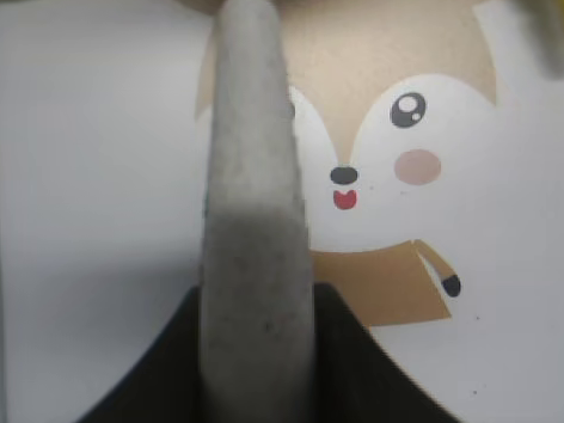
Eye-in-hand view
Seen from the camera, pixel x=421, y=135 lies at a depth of 174mm.
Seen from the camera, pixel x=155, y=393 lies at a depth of 81mm.
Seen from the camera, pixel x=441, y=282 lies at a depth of 178mm.
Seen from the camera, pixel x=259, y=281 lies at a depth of 87mm.
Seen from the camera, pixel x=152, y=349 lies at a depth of 94mm.
